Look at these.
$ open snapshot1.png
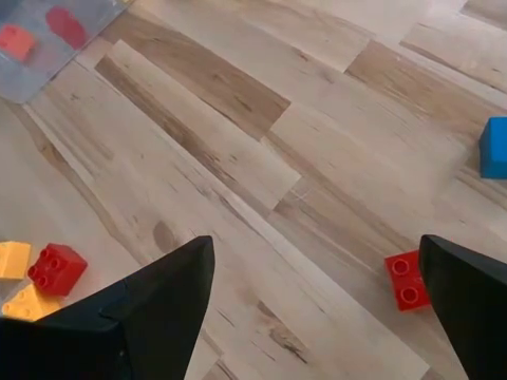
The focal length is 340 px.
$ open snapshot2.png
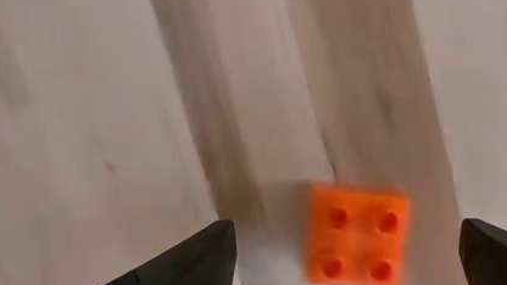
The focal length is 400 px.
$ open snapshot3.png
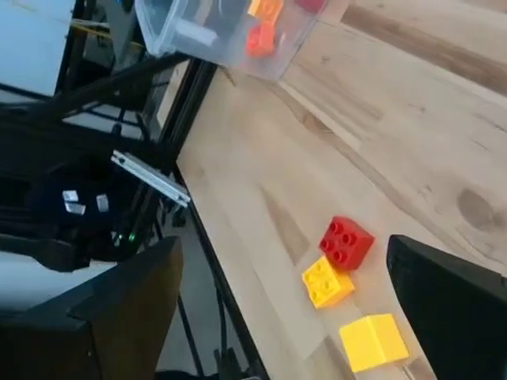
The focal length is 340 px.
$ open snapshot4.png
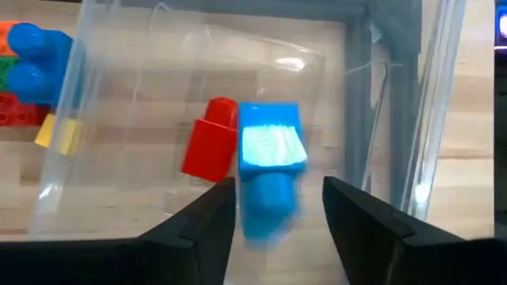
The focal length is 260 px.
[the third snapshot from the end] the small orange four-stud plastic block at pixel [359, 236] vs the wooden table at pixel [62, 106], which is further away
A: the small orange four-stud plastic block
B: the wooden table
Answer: B: the wooden table
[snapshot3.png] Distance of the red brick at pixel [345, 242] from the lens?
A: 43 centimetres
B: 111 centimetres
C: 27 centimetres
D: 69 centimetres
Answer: C: 27 centimetres
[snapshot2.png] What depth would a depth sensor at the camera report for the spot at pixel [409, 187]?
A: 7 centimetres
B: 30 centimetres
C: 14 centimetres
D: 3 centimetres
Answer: C: 14 centimetres
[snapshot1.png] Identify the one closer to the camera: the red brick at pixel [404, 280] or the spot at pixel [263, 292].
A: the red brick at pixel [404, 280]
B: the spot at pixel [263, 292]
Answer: A: the red brick at pixel [404, 280]
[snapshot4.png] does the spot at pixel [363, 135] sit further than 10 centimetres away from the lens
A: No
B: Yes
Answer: B: Yes
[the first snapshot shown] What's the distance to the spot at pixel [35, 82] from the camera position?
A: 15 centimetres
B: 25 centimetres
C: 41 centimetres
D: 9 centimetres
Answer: C: 41 centimetres
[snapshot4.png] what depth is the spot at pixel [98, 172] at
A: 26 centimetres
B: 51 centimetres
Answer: A: 26 centimetres
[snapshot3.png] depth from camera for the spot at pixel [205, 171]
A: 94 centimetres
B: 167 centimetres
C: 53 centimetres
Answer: C: 53 centimetres
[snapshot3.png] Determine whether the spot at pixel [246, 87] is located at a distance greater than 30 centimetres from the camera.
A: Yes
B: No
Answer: A: Yes
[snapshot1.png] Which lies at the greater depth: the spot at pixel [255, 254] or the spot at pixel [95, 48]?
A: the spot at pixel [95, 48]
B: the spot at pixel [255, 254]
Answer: A: the spot at pixel [95, 48]
